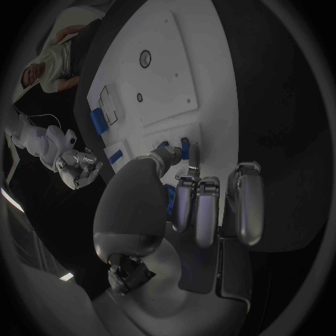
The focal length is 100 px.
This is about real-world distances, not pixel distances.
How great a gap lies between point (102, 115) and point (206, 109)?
26.5 cm

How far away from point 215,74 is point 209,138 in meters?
0.070

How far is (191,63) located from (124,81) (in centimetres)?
12.7

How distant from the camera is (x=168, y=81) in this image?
4.14 inches

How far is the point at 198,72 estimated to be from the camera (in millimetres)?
90

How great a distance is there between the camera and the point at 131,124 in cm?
18.8

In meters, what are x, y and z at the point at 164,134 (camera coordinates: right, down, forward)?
(-0.008, -0.044, 0.150)

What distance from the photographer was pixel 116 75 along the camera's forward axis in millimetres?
140

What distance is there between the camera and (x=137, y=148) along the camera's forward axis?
21.4 cm

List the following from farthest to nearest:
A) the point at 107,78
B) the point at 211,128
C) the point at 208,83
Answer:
1. the point at 107,78
2. the point at 211,128
3. the point at 208,83

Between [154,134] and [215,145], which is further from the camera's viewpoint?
[154,134]

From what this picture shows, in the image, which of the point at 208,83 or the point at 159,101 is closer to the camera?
the point at 208,83

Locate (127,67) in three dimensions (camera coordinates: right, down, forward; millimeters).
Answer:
(-71, -136, 116)

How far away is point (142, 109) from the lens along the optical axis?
14.6 centimetres

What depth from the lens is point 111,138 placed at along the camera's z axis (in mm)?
256

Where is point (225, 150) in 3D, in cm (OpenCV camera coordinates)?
(8.1, -2.1, 12.2)

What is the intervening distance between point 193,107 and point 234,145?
70 mm

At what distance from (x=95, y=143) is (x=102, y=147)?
0.086 meters

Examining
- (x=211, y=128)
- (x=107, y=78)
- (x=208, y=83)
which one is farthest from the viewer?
(x=107, y=78)

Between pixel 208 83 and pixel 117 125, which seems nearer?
pixel 208 83

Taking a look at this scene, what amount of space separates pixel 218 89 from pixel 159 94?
7.9 centimetres

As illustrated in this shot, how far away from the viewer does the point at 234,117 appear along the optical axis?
96 millimetres

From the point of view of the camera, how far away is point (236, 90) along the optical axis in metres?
0.080
